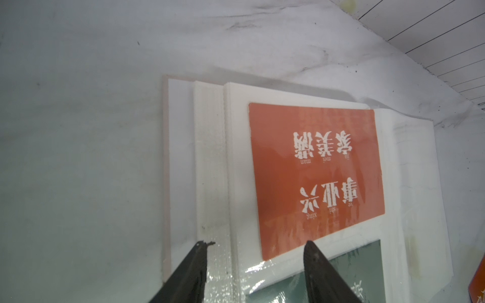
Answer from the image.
left or right from the gripper to the orange card at pixel (x=316, y=178) - Right
the orange card at pixel (x=316, y=178) vertical offset from gripper line, tool frame - Up 1 centimeter
